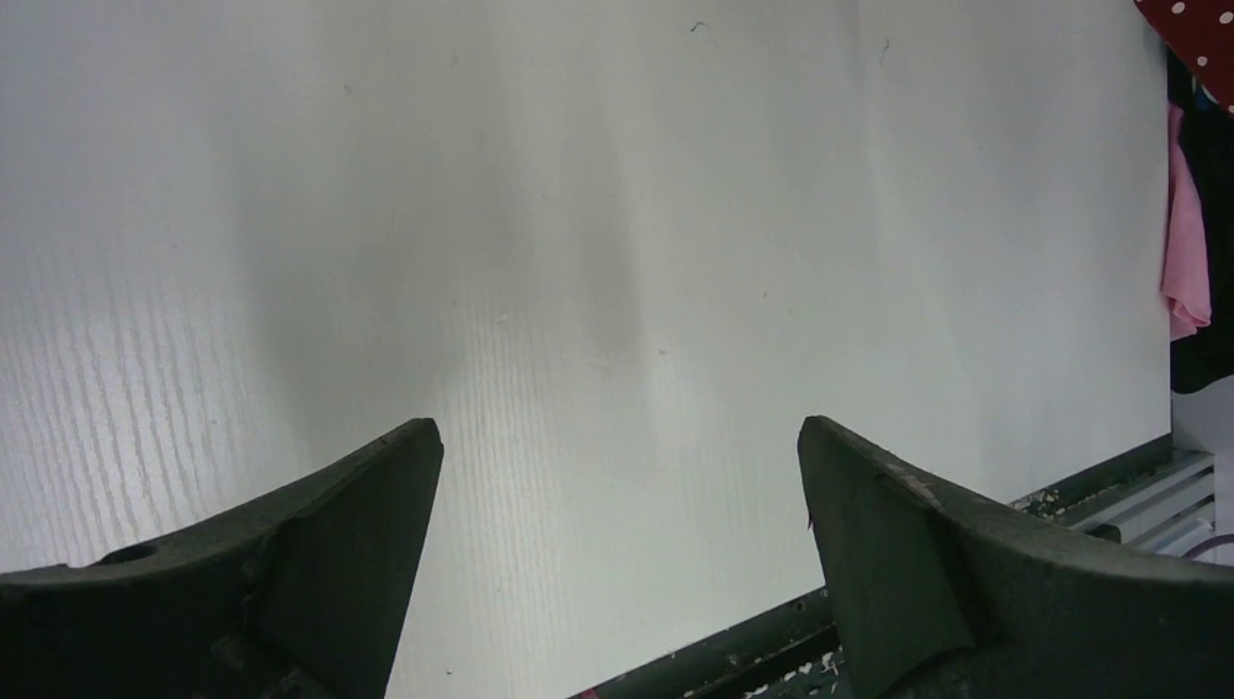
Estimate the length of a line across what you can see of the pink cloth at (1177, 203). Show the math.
True size ≈ 19.8 cm
Edges: (1169, 112), (1190, 334)
Apparent size = sqrt((1190 - 1169)^2 + (334 - 112)^2) = 223 px
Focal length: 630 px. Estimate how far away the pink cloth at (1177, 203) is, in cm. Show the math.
Depth = focal length * true size / apparent size = 630 * 19.8 / 223 = 55.9 cm
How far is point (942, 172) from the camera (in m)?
0.40
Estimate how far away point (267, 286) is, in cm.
22.4
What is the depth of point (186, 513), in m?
0.21
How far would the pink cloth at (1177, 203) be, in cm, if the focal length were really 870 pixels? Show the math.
Depth = focal length * true size / apparent size = 870 * 19.8 / 223 = 77.2 cm
